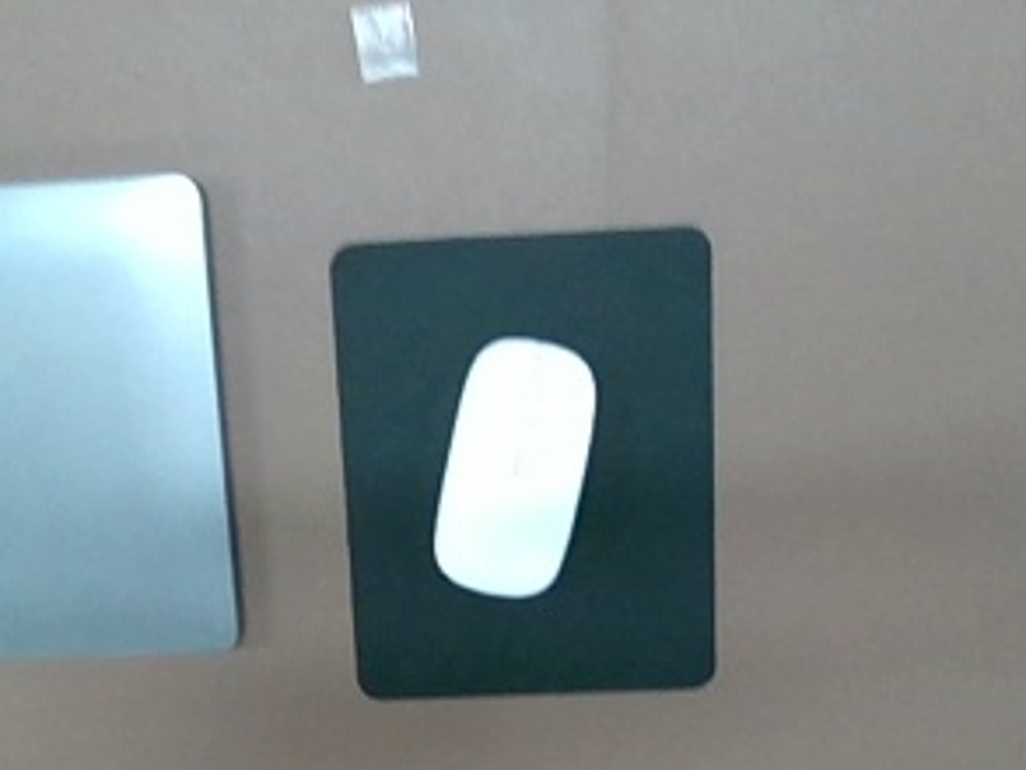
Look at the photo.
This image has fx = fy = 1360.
<question>Next: overall length of the mouse. (Unit: mm) Leave out the unit.</question>
<answer>114</answer>
<question>Tell me how wide the mouse is. (Unit: mm) Leave out the unit.</question>
<answer>60</answer>
<question>Tell me how far into the scene the mouse sits, measured from the camera. (Unit: mm) Leave out the unit.</question>
<answer>599</answer>
